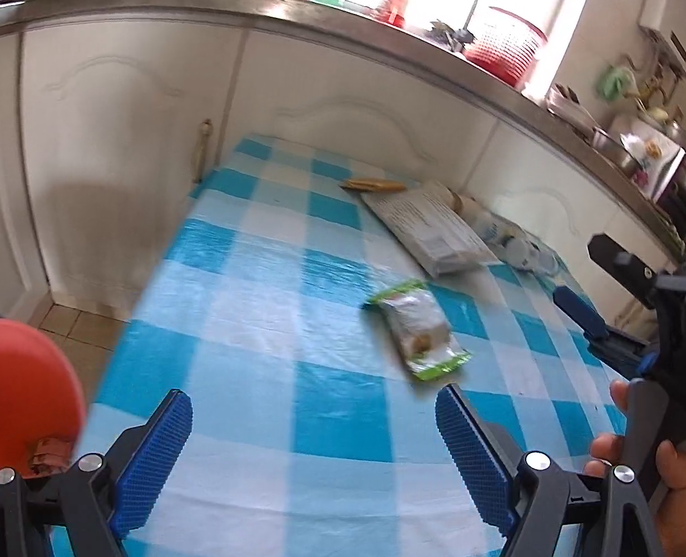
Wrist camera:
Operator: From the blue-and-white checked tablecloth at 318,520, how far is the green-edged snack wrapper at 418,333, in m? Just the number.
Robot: 0.135
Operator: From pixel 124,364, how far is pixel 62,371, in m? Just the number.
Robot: 0.124
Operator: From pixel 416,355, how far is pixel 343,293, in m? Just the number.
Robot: 0.071
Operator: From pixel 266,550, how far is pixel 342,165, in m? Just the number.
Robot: 0.455
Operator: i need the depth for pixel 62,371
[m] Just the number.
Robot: 0.194
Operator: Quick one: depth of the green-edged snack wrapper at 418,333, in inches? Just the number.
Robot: 8.7
